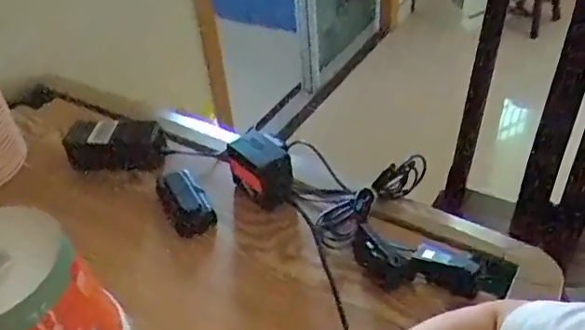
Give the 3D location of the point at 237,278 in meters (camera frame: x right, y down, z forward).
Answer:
(-0.063, 0.129, 0.645)

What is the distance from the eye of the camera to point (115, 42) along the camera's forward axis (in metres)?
1.653

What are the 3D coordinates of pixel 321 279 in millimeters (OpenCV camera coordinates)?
(32, 125, 620)

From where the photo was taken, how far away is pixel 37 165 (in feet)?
2.878

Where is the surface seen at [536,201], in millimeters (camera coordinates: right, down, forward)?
(471, 71, 1093)

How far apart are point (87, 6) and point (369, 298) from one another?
140.1cm

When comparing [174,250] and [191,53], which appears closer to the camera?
[174,250]

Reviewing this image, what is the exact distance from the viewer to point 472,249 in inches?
25.81

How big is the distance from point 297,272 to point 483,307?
0.819 feet

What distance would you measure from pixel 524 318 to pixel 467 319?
44 millimetres

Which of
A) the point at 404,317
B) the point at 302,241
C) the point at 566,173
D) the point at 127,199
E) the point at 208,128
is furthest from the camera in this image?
the point at 566,173

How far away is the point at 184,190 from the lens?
73.2 cm

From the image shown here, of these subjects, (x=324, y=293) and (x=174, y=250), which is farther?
(x=174, y=250)

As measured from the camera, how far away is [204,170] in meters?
0.766

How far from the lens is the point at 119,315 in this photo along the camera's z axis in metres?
0.577

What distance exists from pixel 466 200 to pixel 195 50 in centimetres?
83.8

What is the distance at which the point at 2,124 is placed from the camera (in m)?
0.836

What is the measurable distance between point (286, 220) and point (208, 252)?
10.2 centimetres

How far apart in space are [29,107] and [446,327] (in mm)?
787

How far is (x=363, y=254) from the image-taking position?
0.610m

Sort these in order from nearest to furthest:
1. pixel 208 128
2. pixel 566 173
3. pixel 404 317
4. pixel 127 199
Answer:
pixel 404 317, pixel 127 199, pixel 208 128, pixel 566 173

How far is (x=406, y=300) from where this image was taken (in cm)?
59.2

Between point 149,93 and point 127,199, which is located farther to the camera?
point 149,93
